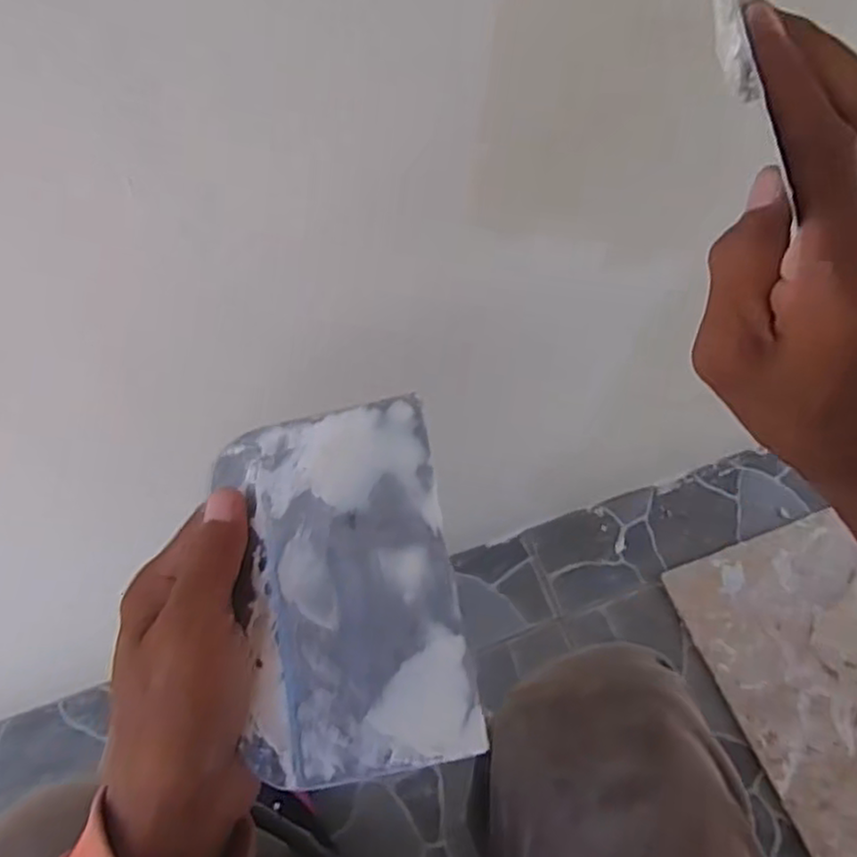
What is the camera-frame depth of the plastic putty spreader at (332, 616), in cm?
28.4
